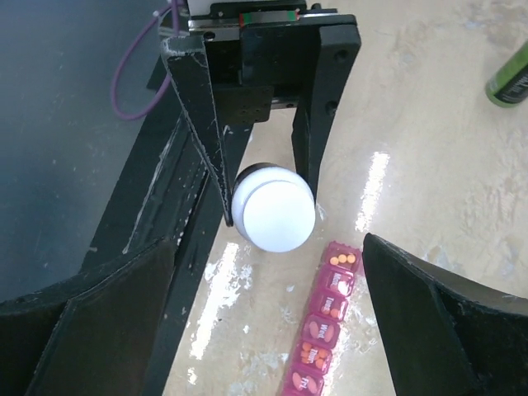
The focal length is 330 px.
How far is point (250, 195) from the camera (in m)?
0.172
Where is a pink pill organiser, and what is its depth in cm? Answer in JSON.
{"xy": [310, 362], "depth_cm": 34.5}
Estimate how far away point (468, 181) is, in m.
0.403
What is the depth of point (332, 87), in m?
0.183
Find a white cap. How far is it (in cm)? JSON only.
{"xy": [274, 205], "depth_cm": 17.0}
